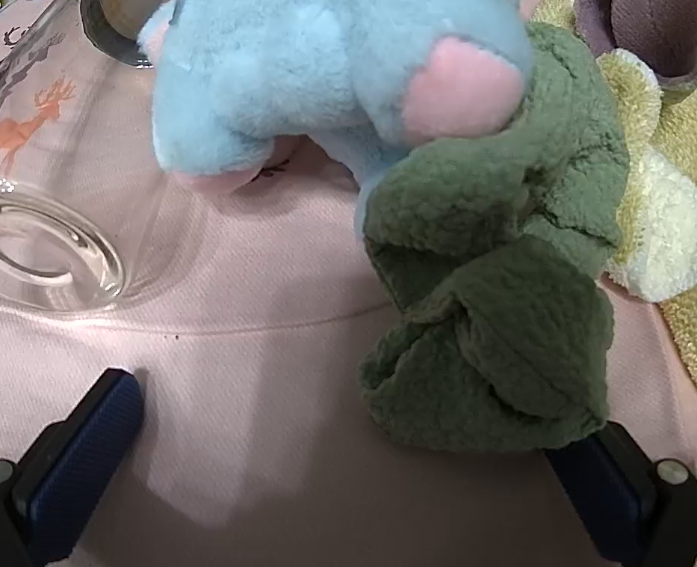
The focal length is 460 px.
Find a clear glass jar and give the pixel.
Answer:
(52, 143)

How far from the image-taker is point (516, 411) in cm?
7.5

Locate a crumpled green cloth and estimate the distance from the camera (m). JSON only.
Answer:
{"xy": [492, 280], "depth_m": 0.069}

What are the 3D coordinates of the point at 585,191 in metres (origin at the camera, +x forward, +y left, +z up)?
(0.085, -0.050, 0.018)

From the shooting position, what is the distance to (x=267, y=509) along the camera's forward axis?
3.51 inches

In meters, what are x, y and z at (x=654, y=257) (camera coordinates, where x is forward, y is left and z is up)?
(0.109, -0.086, 0.005)

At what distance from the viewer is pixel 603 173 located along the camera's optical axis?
0.282ft

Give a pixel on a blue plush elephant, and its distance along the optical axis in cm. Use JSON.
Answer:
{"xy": [337, 30], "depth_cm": 7.0}

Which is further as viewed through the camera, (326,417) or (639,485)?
(326,417)

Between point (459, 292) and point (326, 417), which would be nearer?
point (459, 292)

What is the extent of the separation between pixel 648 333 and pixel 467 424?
0.240 ft

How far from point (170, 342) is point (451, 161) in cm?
8.1

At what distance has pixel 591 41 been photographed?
140mm

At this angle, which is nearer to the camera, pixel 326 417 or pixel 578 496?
pixel 578 496

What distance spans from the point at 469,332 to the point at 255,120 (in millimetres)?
58

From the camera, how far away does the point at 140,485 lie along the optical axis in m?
0.089

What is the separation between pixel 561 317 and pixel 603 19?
5.75 inches

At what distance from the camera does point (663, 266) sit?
108 millimetres

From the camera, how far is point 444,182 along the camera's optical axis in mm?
70

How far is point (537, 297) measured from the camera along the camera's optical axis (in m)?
0.066
